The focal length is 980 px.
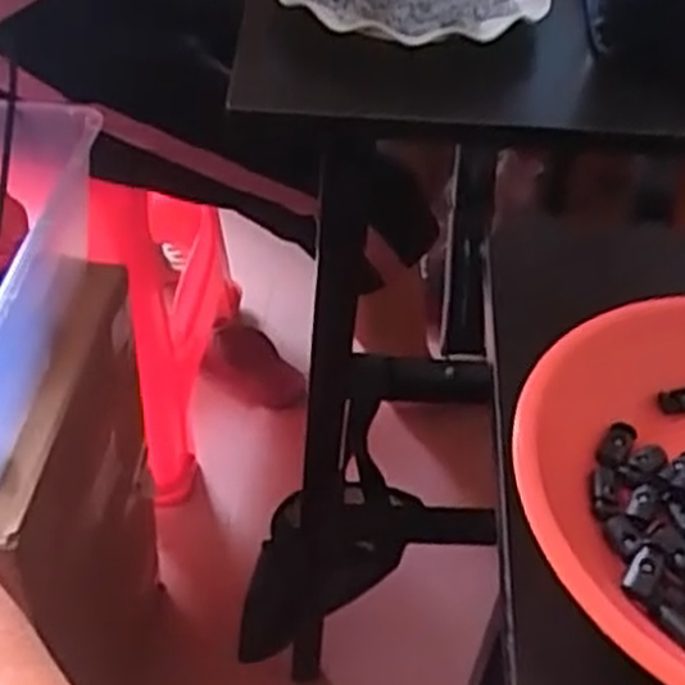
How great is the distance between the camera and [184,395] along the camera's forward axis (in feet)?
4.365

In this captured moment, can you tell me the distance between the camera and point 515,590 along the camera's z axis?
1.078 ft

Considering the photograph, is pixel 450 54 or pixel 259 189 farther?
pixel 259 189

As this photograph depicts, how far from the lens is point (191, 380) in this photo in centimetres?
134.9

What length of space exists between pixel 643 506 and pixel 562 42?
0.389 meters

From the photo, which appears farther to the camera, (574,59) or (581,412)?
(574,59)

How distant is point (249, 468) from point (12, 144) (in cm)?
70.8

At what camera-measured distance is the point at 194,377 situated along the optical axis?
1.351 m

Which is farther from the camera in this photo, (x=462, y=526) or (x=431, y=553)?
(x=431, y=553)

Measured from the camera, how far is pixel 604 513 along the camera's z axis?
35.4 cm

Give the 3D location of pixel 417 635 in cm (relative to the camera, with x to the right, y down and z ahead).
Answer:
(8.7, 34.0, 114.2)

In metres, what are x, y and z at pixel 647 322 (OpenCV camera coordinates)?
(0.127, -0.008, 0.403)

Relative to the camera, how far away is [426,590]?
113.1cm

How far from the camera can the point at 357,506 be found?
91.7cm

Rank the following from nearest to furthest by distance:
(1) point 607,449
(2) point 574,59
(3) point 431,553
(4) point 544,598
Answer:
(4) point 544,598 < (1) point 607,449 < (2) point 574,59 < (3) point 431,553

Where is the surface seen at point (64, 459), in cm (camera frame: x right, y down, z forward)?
(-23.0, 9.7, 81.4)

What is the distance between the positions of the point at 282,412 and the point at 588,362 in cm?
104.7

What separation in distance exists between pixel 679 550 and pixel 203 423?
110.1 centimetres

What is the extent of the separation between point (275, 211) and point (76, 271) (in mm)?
252

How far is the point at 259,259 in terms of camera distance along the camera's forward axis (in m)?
1.493

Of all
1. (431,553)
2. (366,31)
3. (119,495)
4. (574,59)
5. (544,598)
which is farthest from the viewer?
(431,553)

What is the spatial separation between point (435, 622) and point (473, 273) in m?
0.553

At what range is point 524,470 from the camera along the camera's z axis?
1.110 feet
